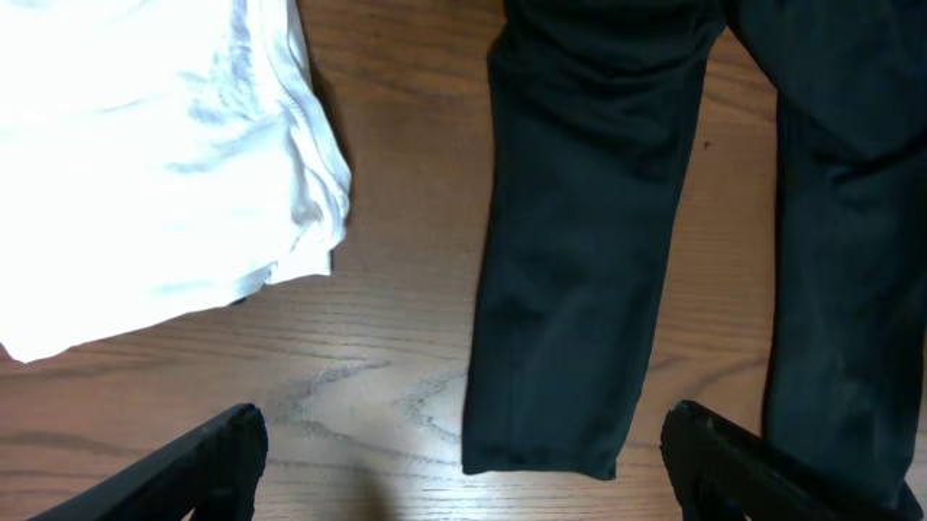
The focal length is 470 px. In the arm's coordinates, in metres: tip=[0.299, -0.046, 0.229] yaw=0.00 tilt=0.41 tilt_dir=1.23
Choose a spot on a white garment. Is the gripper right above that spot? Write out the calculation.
White garment: pixel (175, 175)
Going straight down, the gripper lands at: (415, 283)
Offset right in the picture: about -0.127 m
Offset up in the picture: about 0.065 m
Picture right, in the arm's axes = (cos(yaw), sin(yaw)) = (cos(0.00), sin(0.00)) = (1.000, 0.000)
Picture up, in the arm's axes = (-sin(yaw), cos(yaw)) = (0.000, 1.000)
Move = offset right * picture right + offset up * picture up = -0.127 * (1.000, 0.000) + 0.065 * (0.000, 1.000) = (-0.127, 0.065) m
New position = tip + move = (0.299, -0.046) + (-0.127, 0.065) = (0.172, 0.019) m
Length of the move = sqrt((-0.127)^2 + 0.065^2) = 0.143 m
Lined up (within 0.02 m)? 0.143 >= 0.02, so no
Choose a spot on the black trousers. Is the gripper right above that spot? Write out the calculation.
Black trousers: pixel (597, 60)
Going straight down, the gripper lands at: (415, 283)
Offset right in the picture: about 0.123 m
Offset up in the picture: about 0.157 m
Picture right, in the arm's axes = (cos(yaw), sin(yaw)) = (cos(0.00), sin(0.00)) = (1.000, 0.000)
Picture up, in the arm's axes = (-sin(yaw), cos(yaw)) = (0.000, 1.000)
Move = offset right * picture right + offset up * picture up = 0.123 * (1.000, 0.000) + 0.157 * (0.000, 1.000) = (0.123, 0.157) m
New position = tip + move = (0.299, -0.046) + (0.123, 0.157) = (0.422, 0.111) m
Length of the move = sqrt(0.123^2 + 0.157^2) = 0.199 m
Lined up (within 0.02 m)? 0.199 >= 0.02, so no
